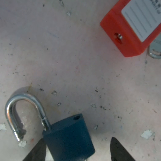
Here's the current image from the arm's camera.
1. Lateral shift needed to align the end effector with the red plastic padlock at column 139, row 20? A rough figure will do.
Right: 5 cm.
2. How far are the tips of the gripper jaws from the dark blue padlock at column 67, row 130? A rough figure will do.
Approx. 2 cm.
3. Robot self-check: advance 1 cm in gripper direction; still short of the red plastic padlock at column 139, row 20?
Yes.
